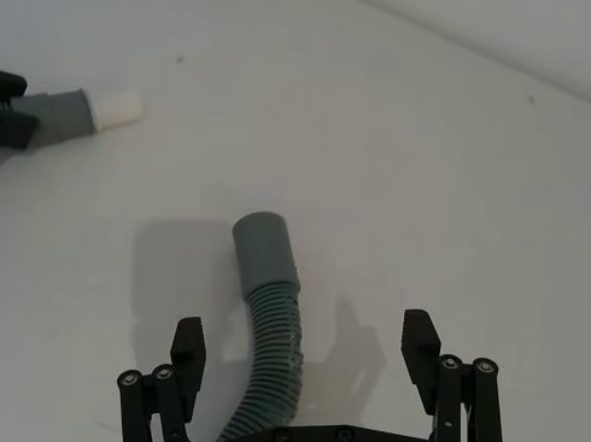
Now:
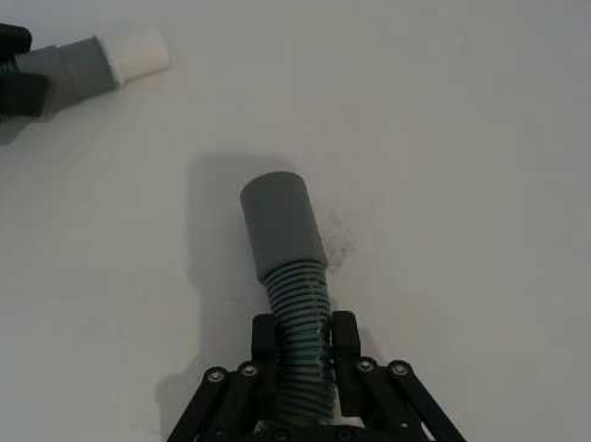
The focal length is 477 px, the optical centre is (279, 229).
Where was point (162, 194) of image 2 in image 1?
[126, 225]
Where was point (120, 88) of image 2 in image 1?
[97, 133]
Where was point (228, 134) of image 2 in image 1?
[188, 180]
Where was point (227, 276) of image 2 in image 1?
[176, 299]
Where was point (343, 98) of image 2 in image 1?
[287, 158]
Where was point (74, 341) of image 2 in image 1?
[33, 347]
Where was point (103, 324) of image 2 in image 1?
[62, 334]
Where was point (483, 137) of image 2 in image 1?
[400, 200]
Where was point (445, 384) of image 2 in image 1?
[356, 402]
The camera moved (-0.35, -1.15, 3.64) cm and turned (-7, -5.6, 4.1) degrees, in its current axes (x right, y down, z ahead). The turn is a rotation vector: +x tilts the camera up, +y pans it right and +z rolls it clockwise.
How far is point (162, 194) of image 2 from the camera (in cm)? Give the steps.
Match in image 1: (126, 225)
Lens distortion: small
Without the rotation = (126, 225) rotated by (7, 5.6, -4.1) degrees = (173, 176)
Shift in y = 176 − 194 = -18 px
Pixels from centre = 176 − 229 = -53 px
Depth = (focal length × move down − pixels from centre × move ahead) / shift = (477 × (-1.15) − (-53) × 3.64) / (-18) = (-548.55 − (-192.92)) / (-18) = -355.63 / (-18) = 19.8 cm
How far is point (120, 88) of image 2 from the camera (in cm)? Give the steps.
Match in image 1: (97, 133)
Lens distortion: small
Without the rotation = (97, 133) rotated by (7, 5.6, -4.1) degrees = (136, 87)
Shift in x = 136 − 120 = 16 px
Pixels from centre = 136 − 279 = -143 px
Depth = (focal length × move right − pixels from centre × move ahead) / shift = (477 × (-0.35) − (-143) × 3.64) / 16 = (-166.95 − (-520.52)) / 16 = 353.57 / 16 = 22.1 cm
